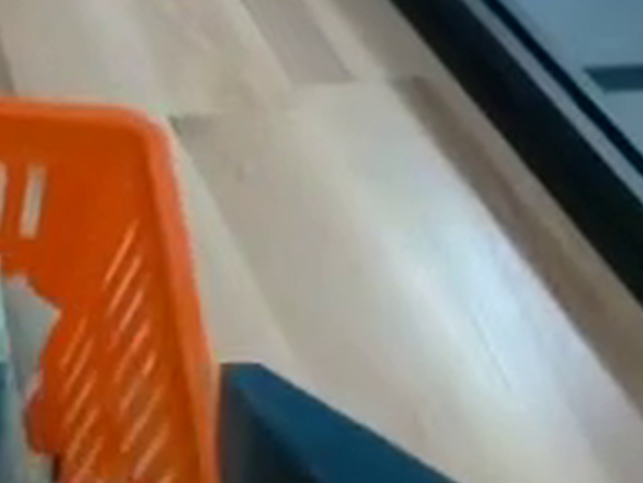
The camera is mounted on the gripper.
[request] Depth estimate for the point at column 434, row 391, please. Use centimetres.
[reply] 25.1 centimetres
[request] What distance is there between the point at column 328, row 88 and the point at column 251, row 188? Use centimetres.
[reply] 5.4 centimetres
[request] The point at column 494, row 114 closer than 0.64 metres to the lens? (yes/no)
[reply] yes
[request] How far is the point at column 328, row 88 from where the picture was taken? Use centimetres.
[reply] 31.9 centimetres
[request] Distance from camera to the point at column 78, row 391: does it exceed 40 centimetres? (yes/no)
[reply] no
